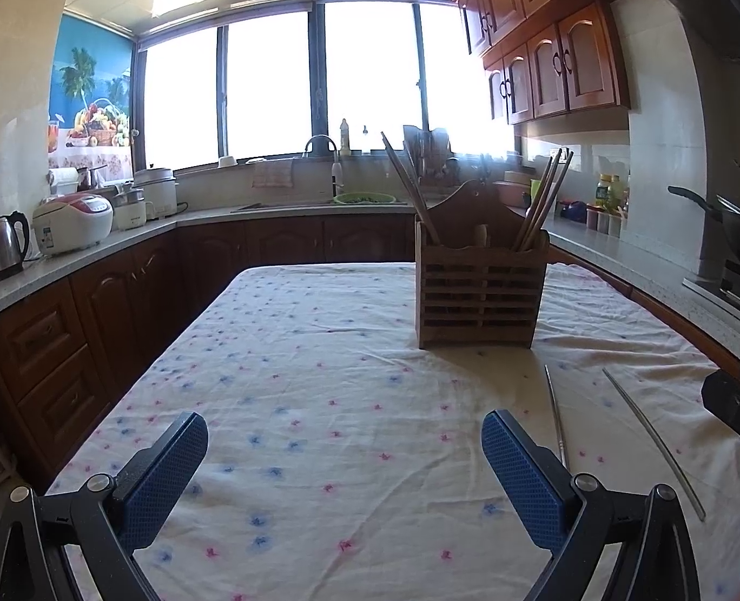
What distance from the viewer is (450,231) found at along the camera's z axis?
380mm

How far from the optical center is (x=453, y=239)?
0.382 metres

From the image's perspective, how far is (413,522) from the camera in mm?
167

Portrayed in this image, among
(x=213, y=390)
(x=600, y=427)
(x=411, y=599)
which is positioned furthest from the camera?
(x=213, y=390)

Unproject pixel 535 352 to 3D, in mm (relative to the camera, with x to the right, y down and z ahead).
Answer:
(196, 59, 356)

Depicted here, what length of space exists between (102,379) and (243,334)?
88.4 cm

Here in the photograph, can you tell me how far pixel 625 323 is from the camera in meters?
0.420

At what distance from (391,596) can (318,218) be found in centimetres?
138.5

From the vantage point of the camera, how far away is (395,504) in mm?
181

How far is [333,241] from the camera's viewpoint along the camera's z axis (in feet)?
4.683

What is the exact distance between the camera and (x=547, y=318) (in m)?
0.440

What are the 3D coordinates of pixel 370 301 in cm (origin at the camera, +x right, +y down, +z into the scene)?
(0.1, 0.2, 49.9)

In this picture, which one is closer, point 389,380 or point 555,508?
point 555,508

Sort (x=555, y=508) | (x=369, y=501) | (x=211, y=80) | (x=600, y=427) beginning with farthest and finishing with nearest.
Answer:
(x=211, y=80) > (x=600, y=427) > (x=369, y=501) > (x=555, y=508)

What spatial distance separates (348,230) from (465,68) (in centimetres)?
149.6

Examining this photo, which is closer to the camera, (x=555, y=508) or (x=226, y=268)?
(x=555, y=508)

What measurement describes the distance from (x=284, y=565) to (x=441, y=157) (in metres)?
1.802

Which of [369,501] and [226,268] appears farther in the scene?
[226,268]

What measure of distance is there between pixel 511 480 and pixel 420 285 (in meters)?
0.277

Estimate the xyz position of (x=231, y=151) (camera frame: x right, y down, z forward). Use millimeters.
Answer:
(-899, -1004, 1932)

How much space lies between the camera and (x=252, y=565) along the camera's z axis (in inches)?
5.24

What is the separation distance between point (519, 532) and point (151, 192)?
78.66 inches

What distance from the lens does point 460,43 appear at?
169.6 centimetres
